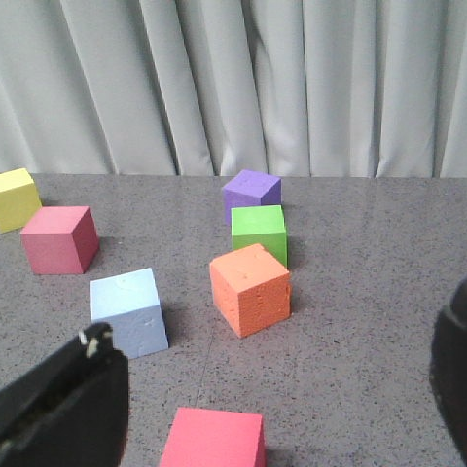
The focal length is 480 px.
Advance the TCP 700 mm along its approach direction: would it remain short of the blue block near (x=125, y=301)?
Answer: No.
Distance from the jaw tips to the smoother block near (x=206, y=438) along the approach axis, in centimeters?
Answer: 15.5 cm.
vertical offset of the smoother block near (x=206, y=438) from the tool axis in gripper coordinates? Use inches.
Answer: Down 7.0 in.
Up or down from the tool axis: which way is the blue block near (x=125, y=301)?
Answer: Down.
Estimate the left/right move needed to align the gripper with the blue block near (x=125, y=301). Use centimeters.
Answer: Left 13.5 cm.
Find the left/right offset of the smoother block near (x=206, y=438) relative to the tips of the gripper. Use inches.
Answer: Left 1.7 in.
